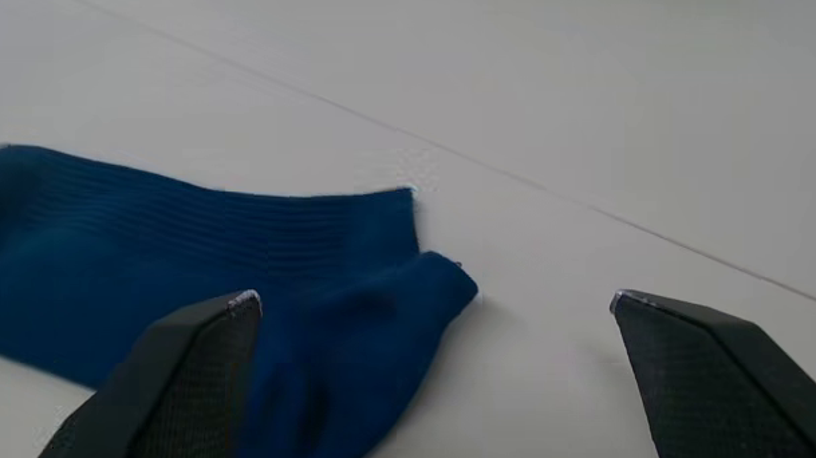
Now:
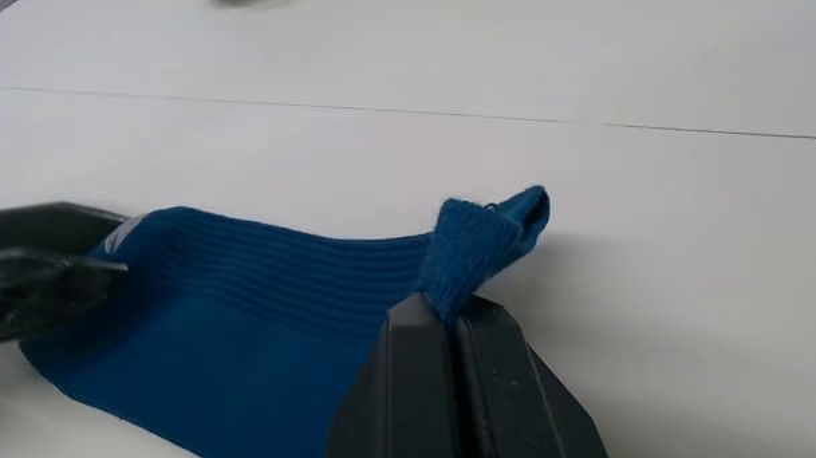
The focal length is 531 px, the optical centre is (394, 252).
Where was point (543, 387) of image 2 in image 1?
on the gripper
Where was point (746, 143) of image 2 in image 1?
[707, 259]
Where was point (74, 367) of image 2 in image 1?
out of view
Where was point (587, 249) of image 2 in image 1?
[526, 331]
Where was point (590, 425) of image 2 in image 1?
on the gripper
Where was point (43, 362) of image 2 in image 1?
out of view
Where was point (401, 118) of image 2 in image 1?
[377, 126]
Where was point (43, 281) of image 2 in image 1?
out of view
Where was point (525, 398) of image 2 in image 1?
on the gripper
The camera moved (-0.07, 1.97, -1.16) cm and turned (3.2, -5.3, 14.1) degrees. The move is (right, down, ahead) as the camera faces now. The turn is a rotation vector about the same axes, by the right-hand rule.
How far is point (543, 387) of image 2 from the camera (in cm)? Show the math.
In image 1: it moves with the camera, so can't triangulate
Estimated depth ≈ 6.7 cm
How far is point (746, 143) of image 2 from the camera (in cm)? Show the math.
In image 1: (707, 259)
Lens distortion: small
Without the rotation = (707, 259) rotated by (-3.2, 5.3, -14.1) degrees = (771, 202)
Disparity in y = 202 - 143 = 59 px
Pixels from centre = 202 - 252 = -50 px
Depth = (focal length * move down - pixels from centre * move ahead) / disparity = (531 * 1.97 - (-50) * (-1.16)) / 59 = (1046.07 - 58) / 59 = 988.07 / 59 = 16.7 cm
